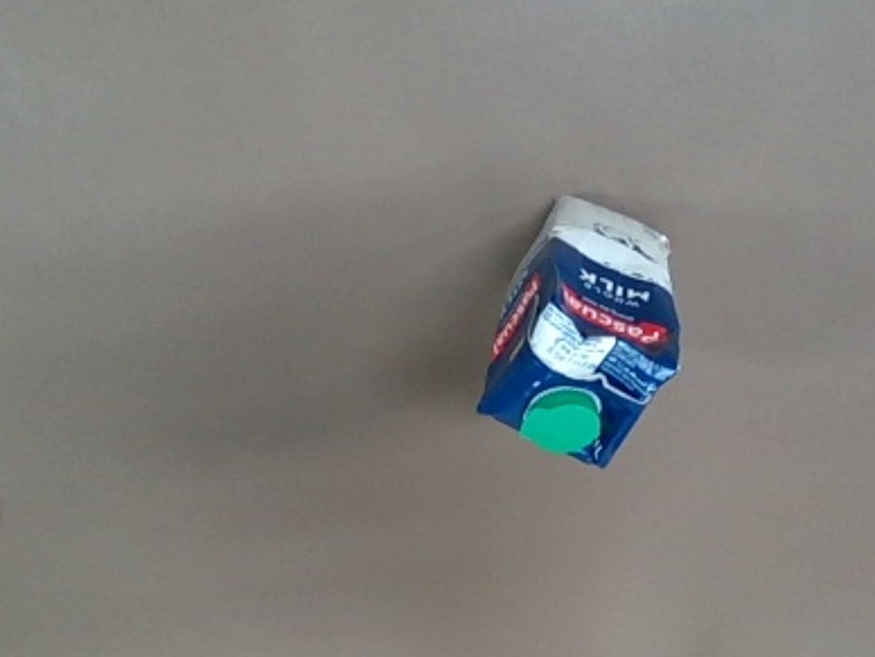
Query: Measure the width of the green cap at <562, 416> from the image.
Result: I'd put it at 3.2 cm.
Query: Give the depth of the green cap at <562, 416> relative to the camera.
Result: Around 37.2 cm.
